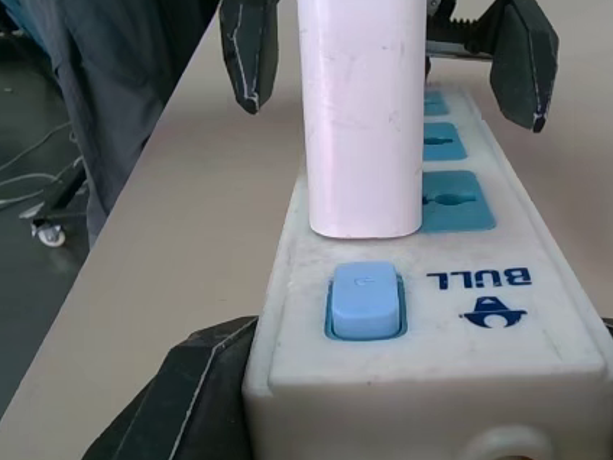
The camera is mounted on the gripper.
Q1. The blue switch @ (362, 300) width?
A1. Around 0.012 m, I'd say.

